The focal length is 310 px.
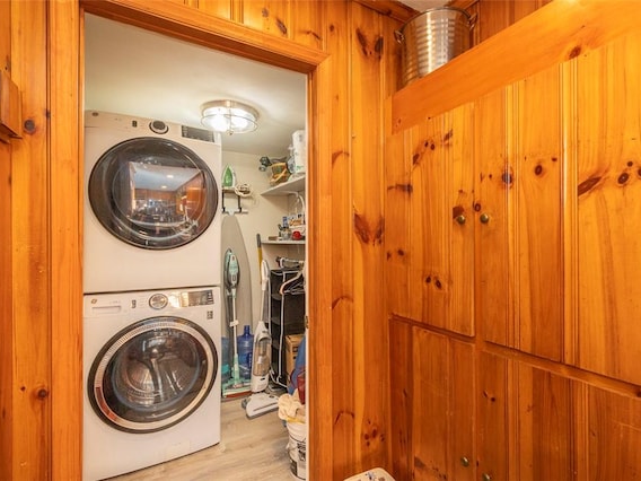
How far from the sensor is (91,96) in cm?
217

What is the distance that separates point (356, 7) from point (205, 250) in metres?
1.62

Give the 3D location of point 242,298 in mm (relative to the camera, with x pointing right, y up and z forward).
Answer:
(-821, -615, 3285)

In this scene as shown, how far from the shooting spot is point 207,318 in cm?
204

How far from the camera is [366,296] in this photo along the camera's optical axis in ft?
4.82

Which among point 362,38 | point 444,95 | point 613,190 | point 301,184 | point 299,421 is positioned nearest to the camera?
point 613,190

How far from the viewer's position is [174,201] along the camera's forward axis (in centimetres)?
202

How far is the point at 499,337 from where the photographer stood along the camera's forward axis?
100 centimetres

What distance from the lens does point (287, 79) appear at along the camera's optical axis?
1889 mm

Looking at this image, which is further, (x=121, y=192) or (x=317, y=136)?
(x=121, y=192)

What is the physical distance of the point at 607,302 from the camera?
0.75 meters

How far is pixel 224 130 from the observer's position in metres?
2.52

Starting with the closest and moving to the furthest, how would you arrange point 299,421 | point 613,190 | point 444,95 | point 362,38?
point 613,190
point 444,95
point 362,38
point 299,421

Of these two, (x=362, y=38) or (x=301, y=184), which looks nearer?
(x=362, y=38)

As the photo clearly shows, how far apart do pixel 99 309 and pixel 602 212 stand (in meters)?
2.26

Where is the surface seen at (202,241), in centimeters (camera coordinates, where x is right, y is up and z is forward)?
(-78, 0, 208)

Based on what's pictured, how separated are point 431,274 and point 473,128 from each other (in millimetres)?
576

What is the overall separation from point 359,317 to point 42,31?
4.89ft

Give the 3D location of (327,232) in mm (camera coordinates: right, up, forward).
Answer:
(36, 37, 1363)

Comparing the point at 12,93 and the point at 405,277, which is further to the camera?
the point at 405,277

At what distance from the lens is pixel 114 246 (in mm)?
1832

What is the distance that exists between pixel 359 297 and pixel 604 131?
104cm

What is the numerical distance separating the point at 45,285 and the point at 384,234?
1264mm
